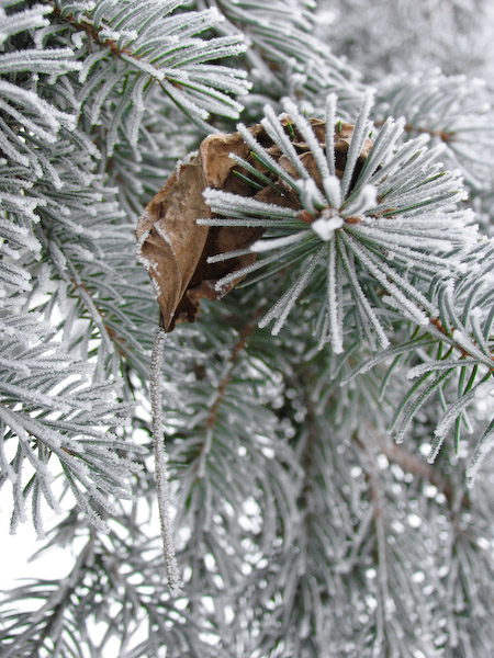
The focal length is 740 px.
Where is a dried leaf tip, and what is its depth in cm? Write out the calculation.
Pixel: (206, 242)
Endpoints: (154, 286), (314, 120)
Span in pixels = √((314 - 154)² + (286 - 120)²) = 231 px
Actual span ≈ 5.5 cm
Distance = focal length · actual span / span in pixels = 740 · 5.5 / 231 = 17.6 cm
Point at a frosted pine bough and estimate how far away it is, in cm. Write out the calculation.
Pixel: (349, 222)
Endpoints: (233, 156), (452, 272)
Span in pixels = √((452 - 233)² + (272 - 156)²) = 248 px
Actual span ≈ 5.5 cm
Distance = focal length · actual span / span in pixels = 740 · 5.5 / 248 = 16.4 cm
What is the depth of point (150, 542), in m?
0.263
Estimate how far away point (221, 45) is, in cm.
18.3
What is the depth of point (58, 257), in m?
0.197
